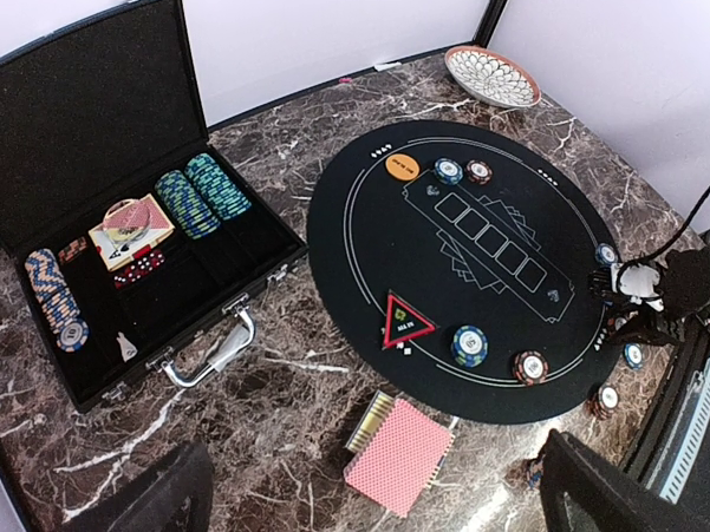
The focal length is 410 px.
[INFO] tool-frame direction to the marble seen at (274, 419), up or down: down
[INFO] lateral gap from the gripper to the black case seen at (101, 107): left: 0.295 m
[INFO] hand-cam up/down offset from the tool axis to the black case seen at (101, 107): up: 0.084 m
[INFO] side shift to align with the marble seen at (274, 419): left: 0.093 m
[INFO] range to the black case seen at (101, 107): 0.357 m
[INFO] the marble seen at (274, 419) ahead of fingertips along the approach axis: 0.200 m
